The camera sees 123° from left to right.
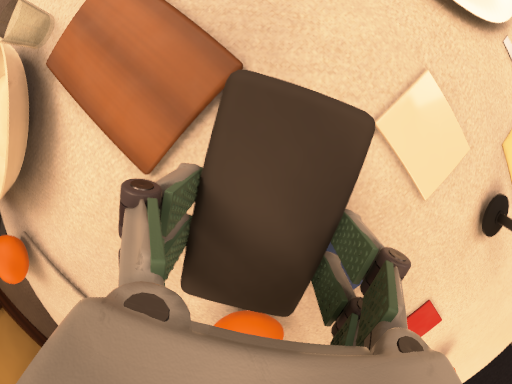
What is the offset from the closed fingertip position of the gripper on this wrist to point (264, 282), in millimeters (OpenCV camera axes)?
(2, 29, 7)

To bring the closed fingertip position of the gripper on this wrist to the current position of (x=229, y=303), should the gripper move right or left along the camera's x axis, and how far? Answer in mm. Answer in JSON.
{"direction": "left", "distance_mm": 20}

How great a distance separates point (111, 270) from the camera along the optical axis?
28.6 centimetres

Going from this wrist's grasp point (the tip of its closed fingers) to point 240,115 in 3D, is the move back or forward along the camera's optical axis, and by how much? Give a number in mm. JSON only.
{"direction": "back", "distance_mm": 21}

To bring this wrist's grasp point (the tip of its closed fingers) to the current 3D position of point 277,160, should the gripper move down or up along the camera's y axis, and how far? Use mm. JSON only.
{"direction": "up", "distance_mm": 39}

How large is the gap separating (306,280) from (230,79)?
11.8 centimetres

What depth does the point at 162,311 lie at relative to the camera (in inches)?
1.36

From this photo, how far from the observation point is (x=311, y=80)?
0.679 ft

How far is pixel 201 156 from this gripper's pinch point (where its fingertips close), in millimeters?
135

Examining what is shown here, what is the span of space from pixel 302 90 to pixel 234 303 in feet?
0.423

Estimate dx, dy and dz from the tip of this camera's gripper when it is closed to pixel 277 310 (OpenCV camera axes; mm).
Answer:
(11, 53, 14)

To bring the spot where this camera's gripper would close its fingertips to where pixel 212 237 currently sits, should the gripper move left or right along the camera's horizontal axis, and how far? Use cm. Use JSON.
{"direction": "left", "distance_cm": 2.6}

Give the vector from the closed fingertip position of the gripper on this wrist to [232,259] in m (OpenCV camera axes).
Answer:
(-0.016, 0.013, 0.002)

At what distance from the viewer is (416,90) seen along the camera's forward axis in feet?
0.646

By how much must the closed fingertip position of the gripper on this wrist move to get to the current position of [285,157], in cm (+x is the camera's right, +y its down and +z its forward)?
(1.1, -4.1, -1.6)

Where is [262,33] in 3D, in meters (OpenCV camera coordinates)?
(0.006, -0.152, 0.193)

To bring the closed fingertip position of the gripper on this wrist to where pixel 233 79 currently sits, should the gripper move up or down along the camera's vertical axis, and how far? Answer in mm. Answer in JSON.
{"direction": "up", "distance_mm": 76}

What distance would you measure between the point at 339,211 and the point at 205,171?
7.2 centimetres

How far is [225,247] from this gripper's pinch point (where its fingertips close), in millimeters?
20

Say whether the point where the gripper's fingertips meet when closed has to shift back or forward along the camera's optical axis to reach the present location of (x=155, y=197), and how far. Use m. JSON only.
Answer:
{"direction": "back", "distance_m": 0.049}
